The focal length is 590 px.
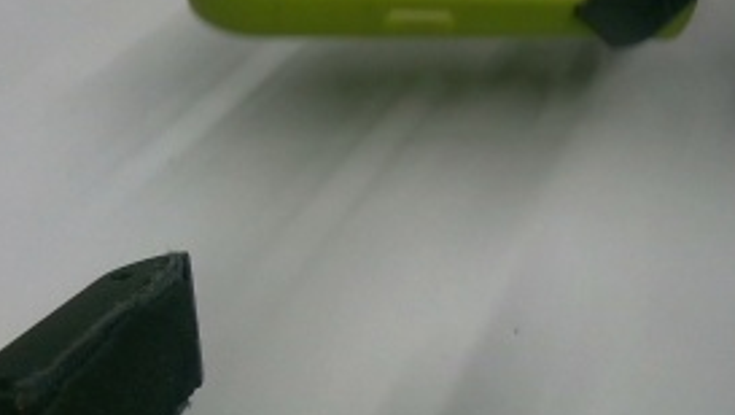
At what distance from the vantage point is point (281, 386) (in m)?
0.160

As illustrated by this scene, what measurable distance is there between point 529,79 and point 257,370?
0.159 metres

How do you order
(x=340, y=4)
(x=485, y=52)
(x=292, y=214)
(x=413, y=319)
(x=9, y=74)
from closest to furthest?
1. (x=340, y=4)
2. (x=413, y=319)
3. (x=292, y=214)
4. (x=9, y=74)
5. (x=485, y=52)

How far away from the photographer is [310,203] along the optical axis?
196 millimetres

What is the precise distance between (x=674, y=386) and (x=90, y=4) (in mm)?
258

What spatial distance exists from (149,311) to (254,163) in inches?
5.15

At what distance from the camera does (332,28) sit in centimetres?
15.3

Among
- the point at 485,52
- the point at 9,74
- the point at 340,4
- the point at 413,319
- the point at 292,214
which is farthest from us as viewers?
the point at 485,52

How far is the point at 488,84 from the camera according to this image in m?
0.236

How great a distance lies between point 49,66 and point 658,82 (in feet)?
0.794

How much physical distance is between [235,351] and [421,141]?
99mm

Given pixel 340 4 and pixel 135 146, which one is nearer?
pixel 340 4

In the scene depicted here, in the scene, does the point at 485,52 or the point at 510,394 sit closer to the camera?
the point at 510,394

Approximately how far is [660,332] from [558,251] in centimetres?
4.1

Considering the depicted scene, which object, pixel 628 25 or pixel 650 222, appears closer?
pixel 628 25

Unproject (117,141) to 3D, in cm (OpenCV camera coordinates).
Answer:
(-8.4, -2.2, 20.8)

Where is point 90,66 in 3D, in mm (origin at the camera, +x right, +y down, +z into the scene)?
(-102, -52, 229)

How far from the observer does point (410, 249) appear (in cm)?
18.8

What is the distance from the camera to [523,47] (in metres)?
0.253

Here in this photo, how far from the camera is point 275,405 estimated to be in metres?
0.156

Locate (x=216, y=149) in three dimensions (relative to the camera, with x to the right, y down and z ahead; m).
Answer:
(-0.051, -0.020, 0.208)

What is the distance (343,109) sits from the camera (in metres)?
0.223

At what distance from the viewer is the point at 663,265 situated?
189 millimetres
